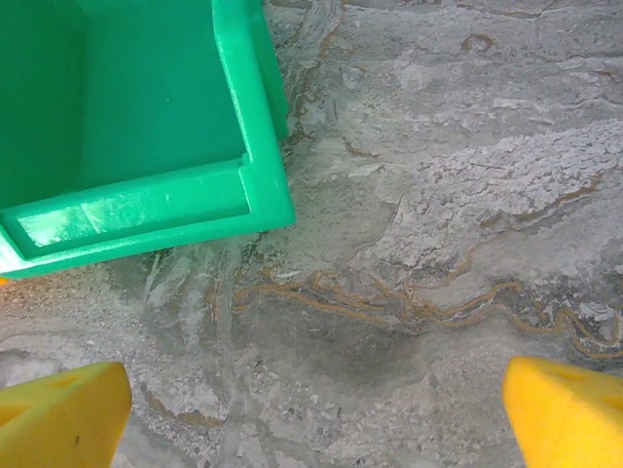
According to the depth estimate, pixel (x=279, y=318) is 6 inches from the camera.
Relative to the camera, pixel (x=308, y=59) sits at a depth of 8 inches.
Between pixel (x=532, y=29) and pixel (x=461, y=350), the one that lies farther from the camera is pixel (x=532, y=29).
